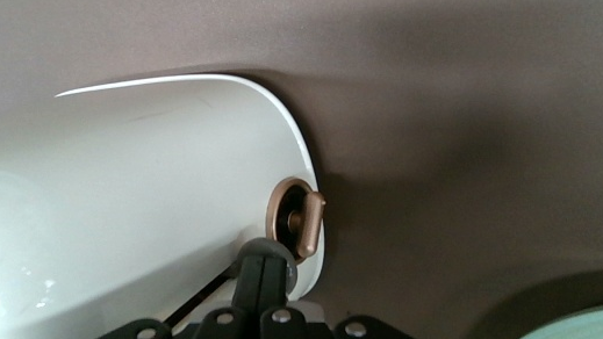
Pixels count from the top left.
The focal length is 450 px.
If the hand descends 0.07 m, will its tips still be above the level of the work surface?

Yes

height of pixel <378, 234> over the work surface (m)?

0.000 m

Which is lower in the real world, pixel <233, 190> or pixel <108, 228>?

Pixel <233, 190>

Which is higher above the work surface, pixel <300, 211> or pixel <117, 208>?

Pixel <117, 208>

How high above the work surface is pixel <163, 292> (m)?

0.116 m

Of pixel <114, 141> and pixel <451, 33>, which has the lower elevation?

Pixel <451, 33>

